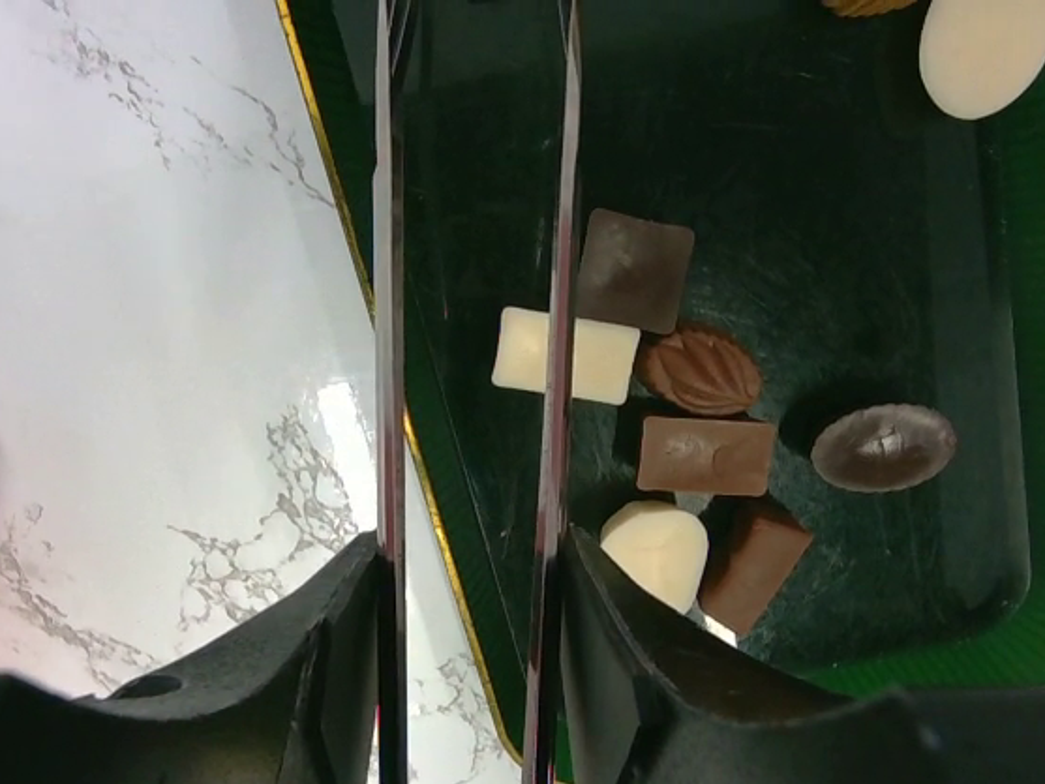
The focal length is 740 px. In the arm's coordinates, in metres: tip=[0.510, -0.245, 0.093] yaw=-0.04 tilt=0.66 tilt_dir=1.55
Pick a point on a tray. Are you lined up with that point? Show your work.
Tray: at (877, 257)
Where the gripper would land if it went straight down: (477, 463)
Gap right in the picture ≈ 0.112 m
Gap up in the picture ≈ 0.059 m
Picture right, in the arm's axes = (cos(yaw), sin(yaw)) = (cos(-0.04), sin(-0.04)) = (0.999, -0.040)
Picture up, in the arm's axes = (-sin(yaw), cos(yaw)) = (0.040, 0.999)
Move = gap right · picture right + gap up · picture up = 0.112 · (0.999, -0.040) + 0.059 · (0.040, 0.999) = (0.114, 0.054) m
New position = tip + move = (0.510, -0.245) + (0.114, 0.054) = (0.624, -0.191) m
Distance to move = √(0.114² + 0.054²) = 0.126 m
Lined up (within 0.02 m)? 0.126 ≥ 0.02, so no
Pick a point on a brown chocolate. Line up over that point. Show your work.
Brown chocolate: at (695, 366)
Where the gripper would land if it went straight down: (477, 463)
Gap right in the picture ≈ 0.058 m
Gap up in the picture ≈ 0.030 m
Picture right, in the arm's axes = (cos(yaw), sin(yaw)) = (cos(-0.04), sin(-0.04)) = (0.999, -0.040)
Picture up, in the arm's axes = (-sin(yaw), cos(yaw)) = (0.040, 0.999)
Move = gap right · picture right + gap up · picture up = 0.058 · (0.999, -0.040) + 0.030 · (0.040, 0.999) = (0.059, 0.028) m
New position = tip + move = (0.510, -0.245) + (0.059, 0.028) = (0.569, -0.217) m
Distance to move = √(0.059² + 0.028²) = 0.065 m
Lined up before moving (within 0.02 m)? 0.065 ≥ 0.02, so no
